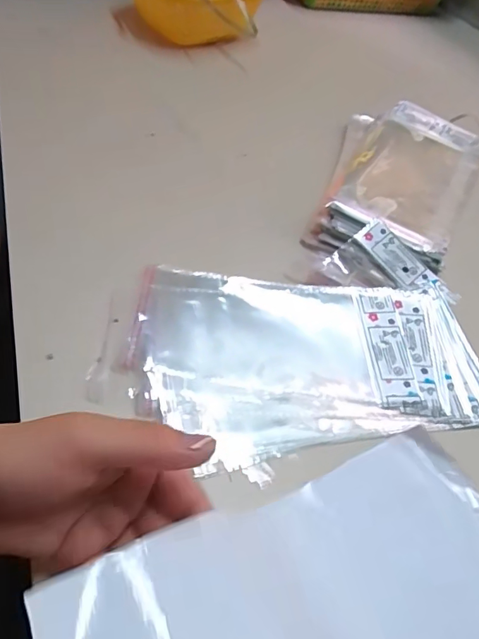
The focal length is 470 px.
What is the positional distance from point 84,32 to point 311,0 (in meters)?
0.481

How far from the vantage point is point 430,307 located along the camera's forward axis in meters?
0.401

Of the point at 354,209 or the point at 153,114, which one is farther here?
the point at 153,114

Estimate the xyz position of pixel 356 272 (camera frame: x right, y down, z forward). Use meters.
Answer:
(0.100, -0.042, 0.414)

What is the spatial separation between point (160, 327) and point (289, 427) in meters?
0.118

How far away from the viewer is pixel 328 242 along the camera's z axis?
0.450m

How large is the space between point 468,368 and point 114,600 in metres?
0.302

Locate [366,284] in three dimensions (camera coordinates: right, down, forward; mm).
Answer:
(107, -31, 408)

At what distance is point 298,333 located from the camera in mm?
382

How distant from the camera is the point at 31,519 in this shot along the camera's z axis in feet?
0.701

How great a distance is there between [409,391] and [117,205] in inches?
40.15

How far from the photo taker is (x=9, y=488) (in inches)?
7.67

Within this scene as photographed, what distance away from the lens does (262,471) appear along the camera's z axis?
0.319 meters

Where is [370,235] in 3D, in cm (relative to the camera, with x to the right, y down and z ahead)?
(11.6, -7.6, 42.2)

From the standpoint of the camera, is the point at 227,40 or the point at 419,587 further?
the point at 227,40

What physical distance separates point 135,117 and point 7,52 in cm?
29.3

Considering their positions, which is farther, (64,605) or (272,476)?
(272,476)

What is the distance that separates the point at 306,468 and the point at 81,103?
3.125ft

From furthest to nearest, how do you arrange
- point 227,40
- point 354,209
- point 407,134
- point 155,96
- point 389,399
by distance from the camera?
1. point 155,96
2. point 227,40
3. point 407,134
4. point 354,209
5. point 389,399

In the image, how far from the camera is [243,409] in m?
0.337

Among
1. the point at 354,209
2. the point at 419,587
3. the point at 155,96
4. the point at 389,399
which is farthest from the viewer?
the point at 155,96

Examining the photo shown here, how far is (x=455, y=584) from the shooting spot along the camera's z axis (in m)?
0.298

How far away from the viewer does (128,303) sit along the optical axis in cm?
36.5
